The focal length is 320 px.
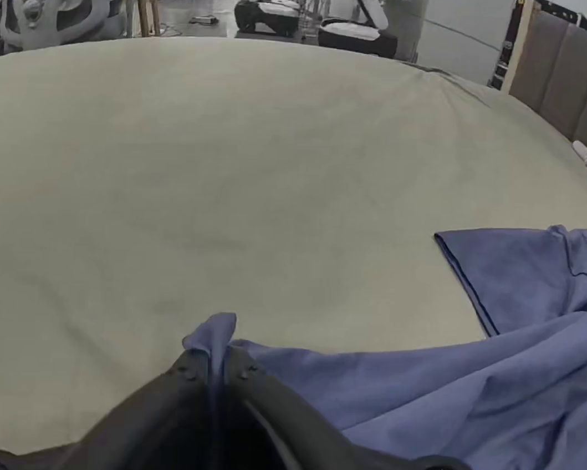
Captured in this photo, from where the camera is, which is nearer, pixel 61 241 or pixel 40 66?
pixel 61 241

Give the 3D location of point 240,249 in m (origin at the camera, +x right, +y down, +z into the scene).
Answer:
(-0.034, 0.010, 0.205)

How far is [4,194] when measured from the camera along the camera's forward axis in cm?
18.6

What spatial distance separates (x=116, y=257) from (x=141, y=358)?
7.2 centimetres

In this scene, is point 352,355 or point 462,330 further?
point 462,330

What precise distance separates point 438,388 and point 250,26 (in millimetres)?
3602

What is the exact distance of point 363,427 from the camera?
5.10 inches

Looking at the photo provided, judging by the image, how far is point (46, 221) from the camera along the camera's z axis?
0.180 metres

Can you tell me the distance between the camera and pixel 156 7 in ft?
5.328

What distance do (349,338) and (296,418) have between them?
0.108 metres

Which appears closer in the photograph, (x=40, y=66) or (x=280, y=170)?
(x=280, y=170)

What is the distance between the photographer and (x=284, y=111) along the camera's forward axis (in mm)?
377

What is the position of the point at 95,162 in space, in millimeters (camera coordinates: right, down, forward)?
(-175, -66, 239)

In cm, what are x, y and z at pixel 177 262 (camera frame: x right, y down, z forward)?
(-7.1, 1.8, 18.6)

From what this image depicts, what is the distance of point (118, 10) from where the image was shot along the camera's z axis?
0.882m

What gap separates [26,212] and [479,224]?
0.406 meters

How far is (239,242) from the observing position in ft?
0.685

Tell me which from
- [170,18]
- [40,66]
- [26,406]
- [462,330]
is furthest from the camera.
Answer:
[170,18]

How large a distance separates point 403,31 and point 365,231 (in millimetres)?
3441

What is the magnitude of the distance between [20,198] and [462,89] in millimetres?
959

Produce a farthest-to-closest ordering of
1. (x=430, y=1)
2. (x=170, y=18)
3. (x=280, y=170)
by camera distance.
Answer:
(x=170, y=18), (x=430, y=1), (x=280, y=170)

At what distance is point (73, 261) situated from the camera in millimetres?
165

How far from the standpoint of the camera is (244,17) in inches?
111.08
